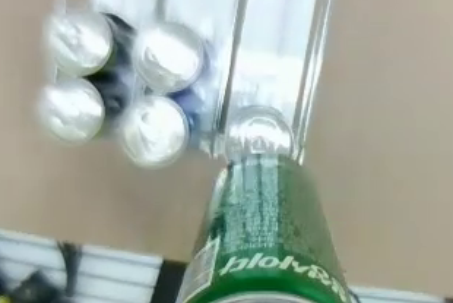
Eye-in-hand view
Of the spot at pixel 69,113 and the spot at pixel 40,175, the spot at pixel 40,175 is lower.
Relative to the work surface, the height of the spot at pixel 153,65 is one hundred forty-three millimetres.
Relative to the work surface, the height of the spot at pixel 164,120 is one hundred forty-two millimetres.
